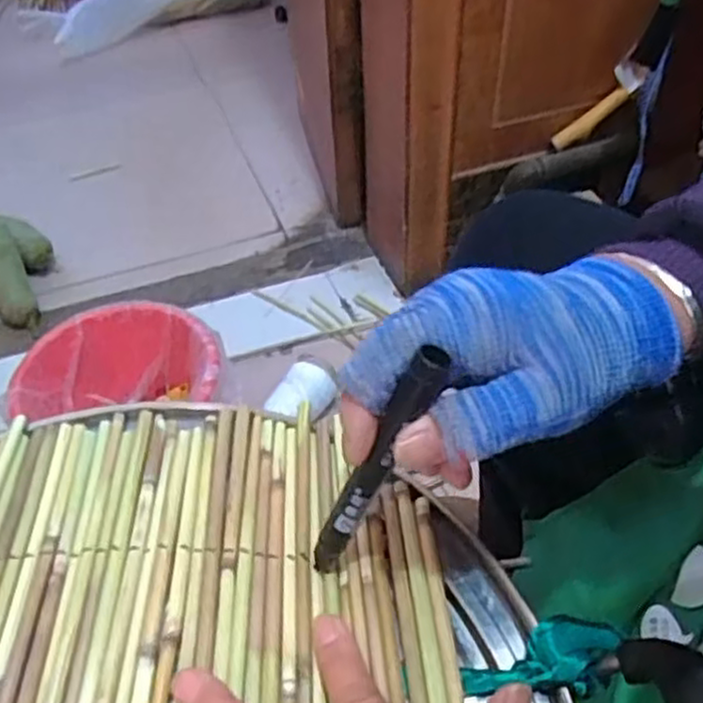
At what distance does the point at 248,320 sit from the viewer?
3.673ft

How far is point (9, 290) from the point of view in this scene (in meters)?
1.14

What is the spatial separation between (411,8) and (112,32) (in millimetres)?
1155

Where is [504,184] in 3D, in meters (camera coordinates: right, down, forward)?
(0.209, -0.229, 1.016)

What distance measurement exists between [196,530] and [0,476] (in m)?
0.11

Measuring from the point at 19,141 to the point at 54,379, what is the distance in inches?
35.22

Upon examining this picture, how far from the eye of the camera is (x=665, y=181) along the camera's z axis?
98.6cm

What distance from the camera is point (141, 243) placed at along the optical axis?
1.49m

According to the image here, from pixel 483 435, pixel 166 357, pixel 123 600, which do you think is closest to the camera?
pixel 483 435

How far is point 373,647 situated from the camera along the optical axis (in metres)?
0.30

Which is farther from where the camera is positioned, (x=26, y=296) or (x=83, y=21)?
(x=83, y=21)

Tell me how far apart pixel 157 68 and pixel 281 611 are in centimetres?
165.4

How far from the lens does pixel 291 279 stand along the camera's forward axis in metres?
1.18

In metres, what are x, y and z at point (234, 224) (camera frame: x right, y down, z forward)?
(-0.237, -0.258, 1.499)

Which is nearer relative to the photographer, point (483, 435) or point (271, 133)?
point (483, 435)

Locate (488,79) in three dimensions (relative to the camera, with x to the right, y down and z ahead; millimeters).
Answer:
(175, -348, 949)

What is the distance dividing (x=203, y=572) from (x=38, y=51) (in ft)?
5.62

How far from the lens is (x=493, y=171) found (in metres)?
1.03

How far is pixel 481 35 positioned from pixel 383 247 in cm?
35.1

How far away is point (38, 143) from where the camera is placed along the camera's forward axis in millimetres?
1501

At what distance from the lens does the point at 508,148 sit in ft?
3.36

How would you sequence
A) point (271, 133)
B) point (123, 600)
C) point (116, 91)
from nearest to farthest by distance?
point (123, 600) < point (271, 133) < point (116, 91)

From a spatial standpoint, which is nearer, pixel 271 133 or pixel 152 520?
pixel 152 520
